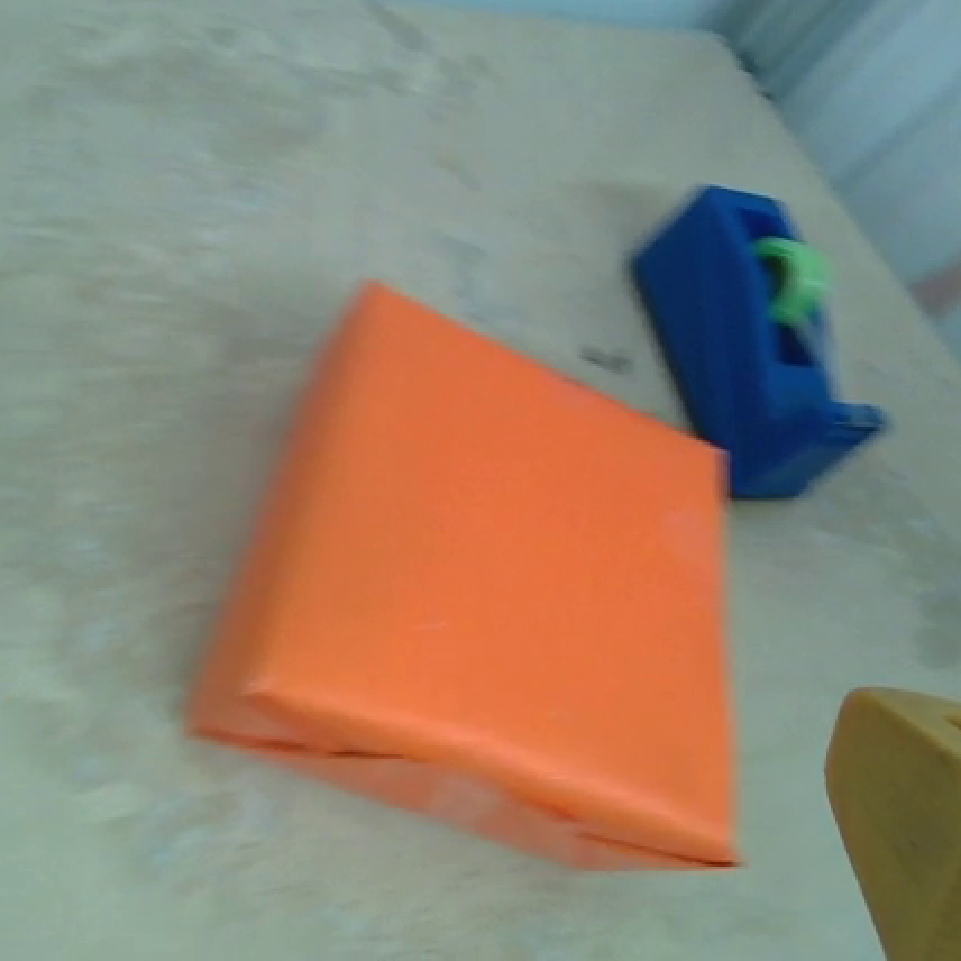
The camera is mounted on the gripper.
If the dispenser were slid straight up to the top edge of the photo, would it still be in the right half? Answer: yes
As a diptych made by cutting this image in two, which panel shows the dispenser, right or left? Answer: right
